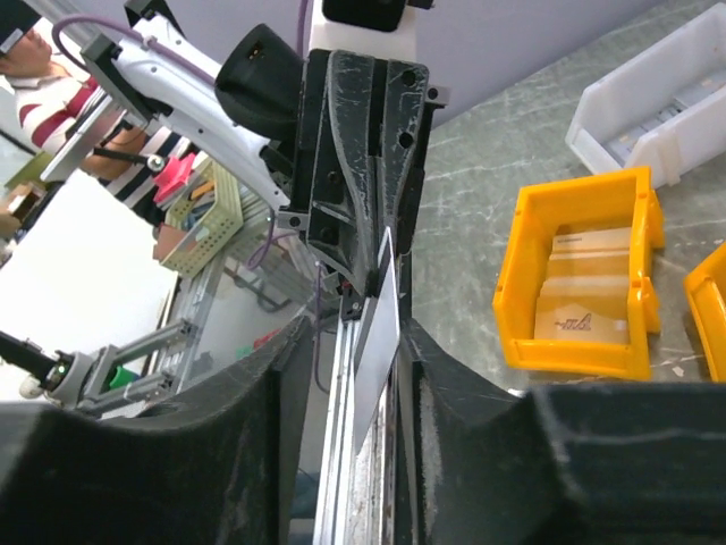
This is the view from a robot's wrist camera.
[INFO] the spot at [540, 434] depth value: 1.4 in
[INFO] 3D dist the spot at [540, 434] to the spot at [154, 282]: 120.1 in
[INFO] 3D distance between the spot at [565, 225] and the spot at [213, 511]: 18.4 in
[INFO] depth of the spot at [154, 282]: 108.8 in
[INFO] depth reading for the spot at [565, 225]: 18.4 in
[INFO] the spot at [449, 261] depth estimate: 22.9 in
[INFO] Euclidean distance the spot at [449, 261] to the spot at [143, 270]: 102.8 in
